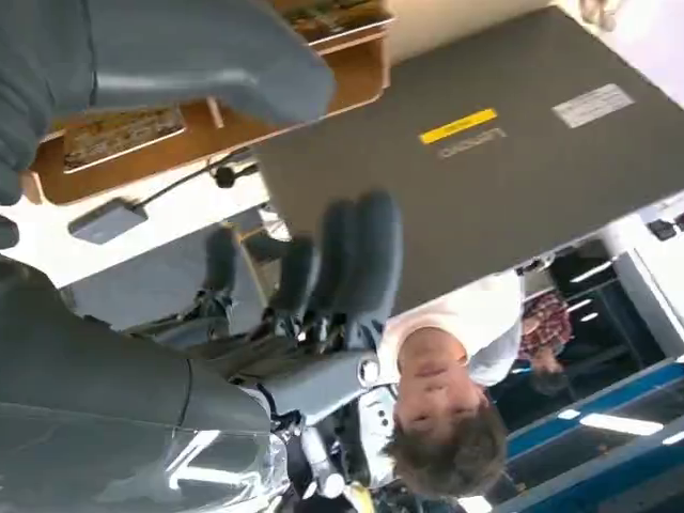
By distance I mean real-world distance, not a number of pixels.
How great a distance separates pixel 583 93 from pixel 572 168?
9.3cm

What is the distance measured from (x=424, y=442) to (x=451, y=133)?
54.0cm

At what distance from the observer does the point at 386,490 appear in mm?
2041

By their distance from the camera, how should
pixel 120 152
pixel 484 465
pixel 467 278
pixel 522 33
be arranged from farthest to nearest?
pixel 484 465, pixel 522 33, pixel 467 278, pixel 120 152

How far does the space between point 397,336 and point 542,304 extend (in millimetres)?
2359

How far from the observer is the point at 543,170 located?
1.288 feet

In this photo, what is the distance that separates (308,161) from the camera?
0.432 meters

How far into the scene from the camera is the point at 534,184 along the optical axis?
38.6cm

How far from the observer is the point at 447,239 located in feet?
1.213

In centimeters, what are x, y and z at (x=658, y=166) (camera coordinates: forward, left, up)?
(38.2, -26.1, 7.4)

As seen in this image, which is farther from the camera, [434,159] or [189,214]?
[189,214]

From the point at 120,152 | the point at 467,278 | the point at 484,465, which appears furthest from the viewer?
the point at 484,465

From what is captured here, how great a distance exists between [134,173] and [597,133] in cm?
37.6

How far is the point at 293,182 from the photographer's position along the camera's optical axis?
0.422 m

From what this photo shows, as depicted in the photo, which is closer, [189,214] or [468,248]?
[468,248]

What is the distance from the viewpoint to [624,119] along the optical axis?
41.0 cm

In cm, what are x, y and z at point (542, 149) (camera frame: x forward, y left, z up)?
(40.4, -17.4, 9.3)

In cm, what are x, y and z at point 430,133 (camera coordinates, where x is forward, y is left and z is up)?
(43.0, -8.1, 11.4)

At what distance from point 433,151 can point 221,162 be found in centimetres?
23.4

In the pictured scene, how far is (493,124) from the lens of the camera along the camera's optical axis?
0.425 m

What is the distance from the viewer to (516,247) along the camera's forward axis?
0.359 meters

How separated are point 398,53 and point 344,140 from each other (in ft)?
0.386

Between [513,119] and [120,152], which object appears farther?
[513,119]
